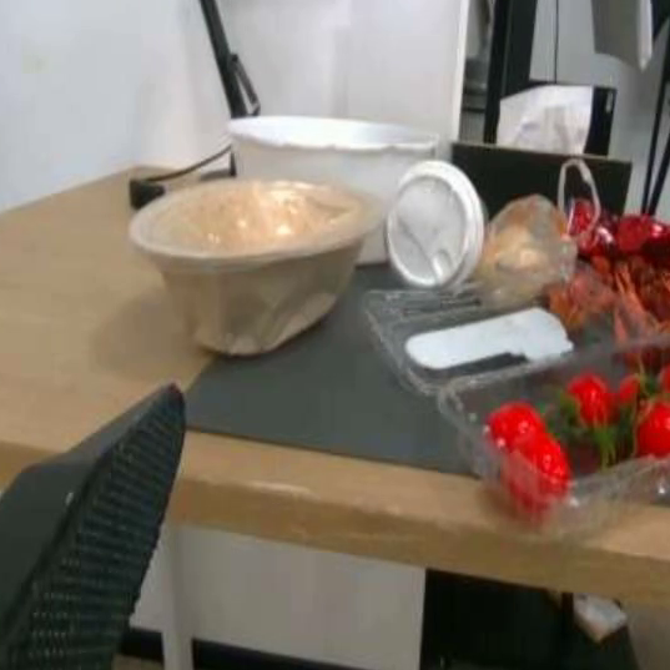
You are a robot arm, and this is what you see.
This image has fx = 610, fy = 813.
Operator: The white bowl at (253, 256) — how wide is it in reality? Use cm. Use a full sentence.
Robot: Width-wise, the white bowl at (253, 256) comes in at 11.7 cm.
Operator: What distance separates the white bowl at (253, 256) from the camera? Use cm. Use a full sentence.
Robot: The white bowl at (253, 256) appears at a camera distance of 33.1 cm.
